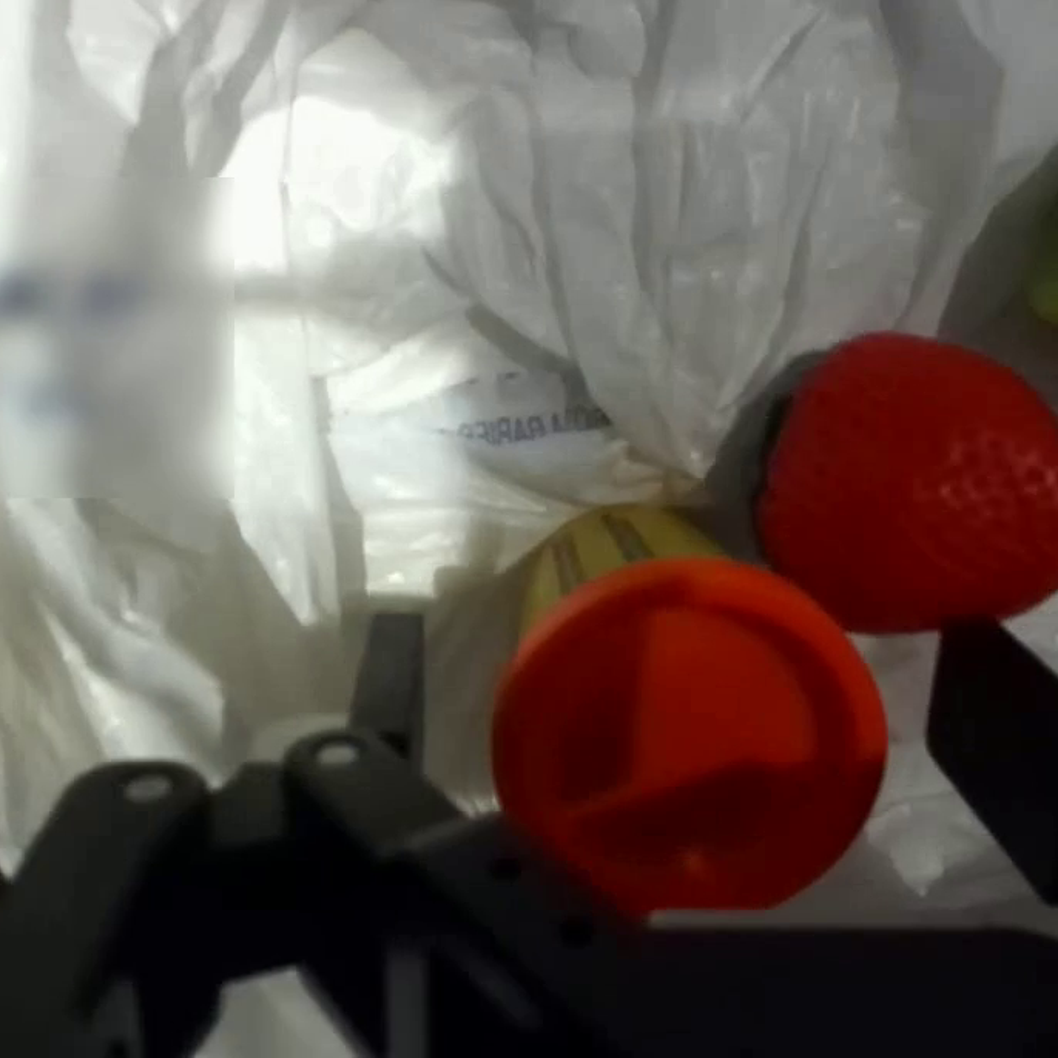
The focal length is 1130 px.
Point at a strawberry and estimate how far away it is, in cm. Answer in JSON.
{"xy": [938, 500], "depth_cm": 15.3}
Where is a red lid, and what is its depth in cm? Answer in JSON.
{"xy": [691, 724], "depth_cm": 14.8}
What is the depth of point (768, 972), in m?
0.09
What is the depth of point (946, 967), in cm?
9.1
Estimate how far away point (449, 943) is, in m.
0.09
